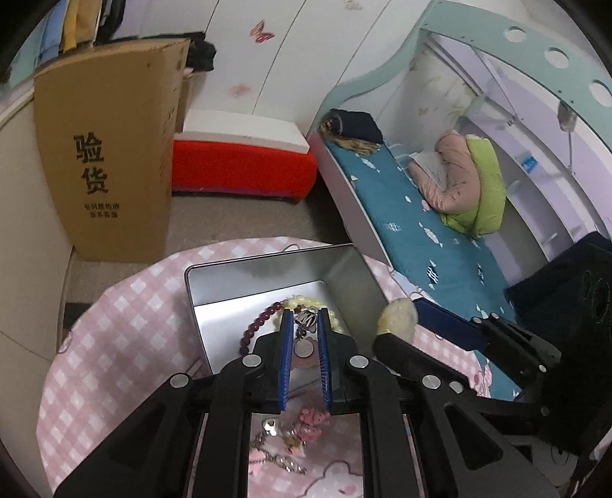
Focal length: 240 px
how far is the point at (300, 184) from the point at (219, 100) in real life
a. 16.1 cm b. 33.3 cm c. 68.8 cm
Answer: c. 68.8 cm
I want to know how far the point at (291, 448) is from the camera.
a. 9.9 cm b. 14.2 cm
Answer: b. 14.2 cm
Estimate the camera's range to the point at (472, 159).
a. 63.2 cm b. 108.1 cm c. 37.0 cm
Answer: b. 108.1 cm
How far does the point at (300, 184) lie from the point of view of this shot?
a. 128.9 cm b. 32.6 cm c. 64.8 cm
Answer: a. 128.9 cm
